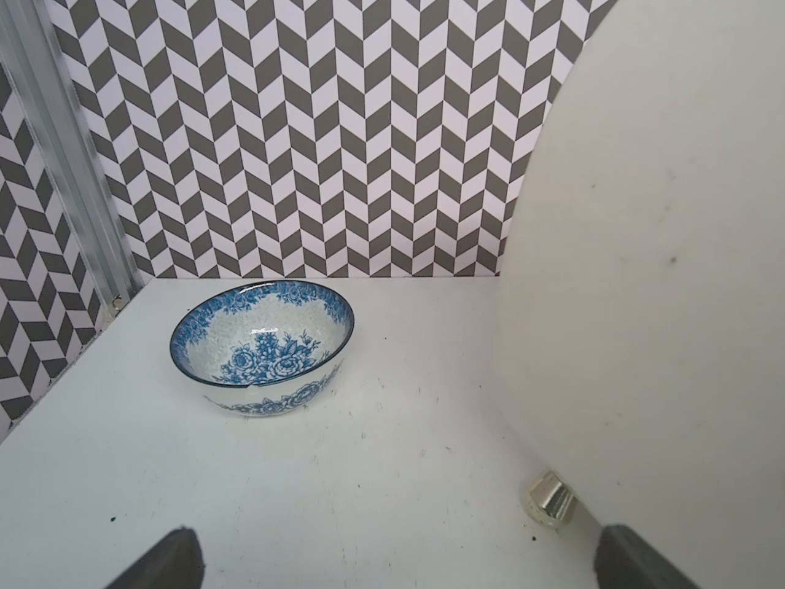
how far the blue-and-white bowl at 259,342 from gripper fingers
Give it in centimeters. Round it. roughly 26 cm
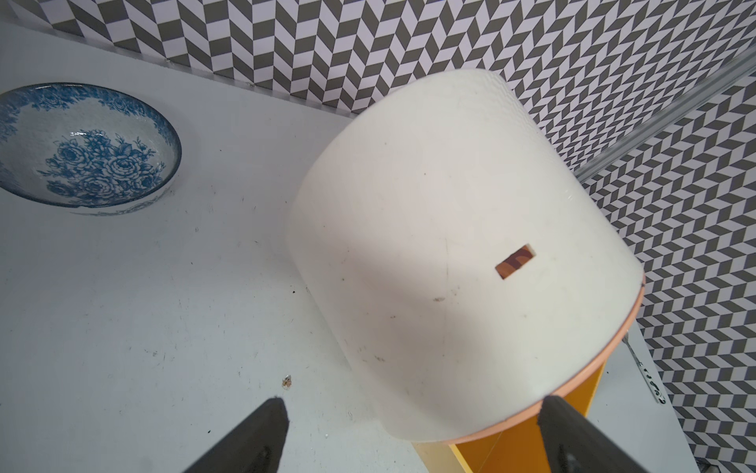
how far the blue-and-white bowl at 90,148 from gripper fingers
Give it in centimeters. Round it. roughly 37 cm
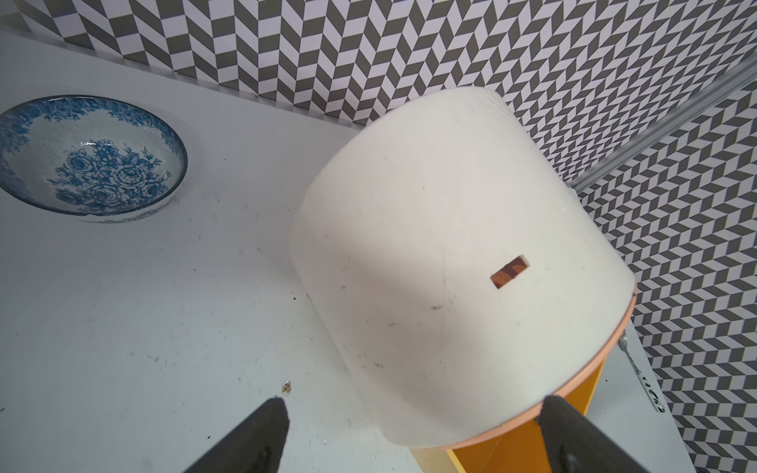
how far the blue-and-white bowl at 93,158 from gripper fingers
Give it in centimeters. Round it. roughly 37 cm
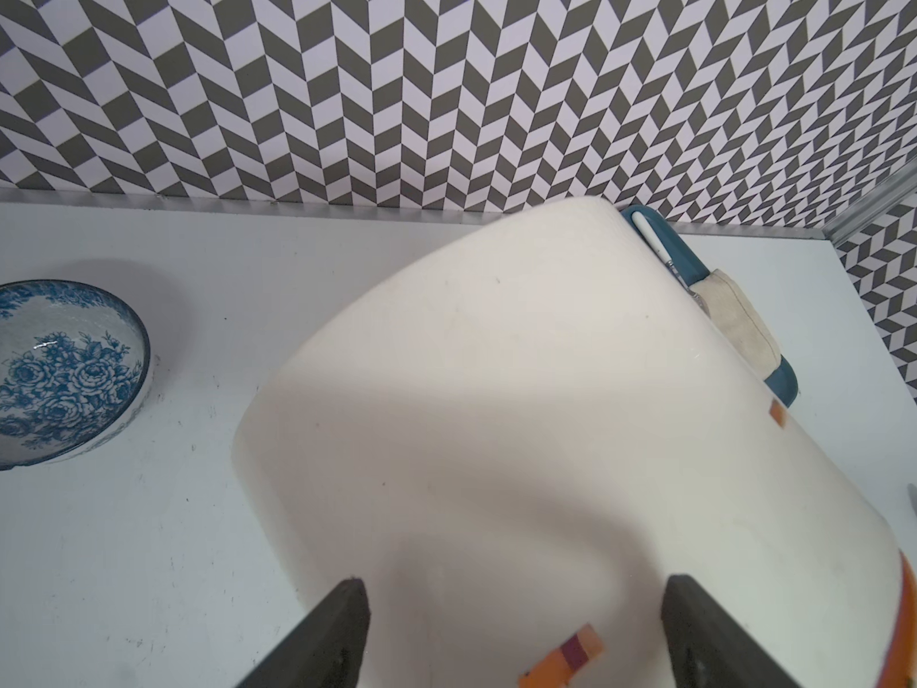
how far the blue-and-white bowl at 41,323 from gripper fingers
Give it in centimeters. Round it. roughly 37 cm
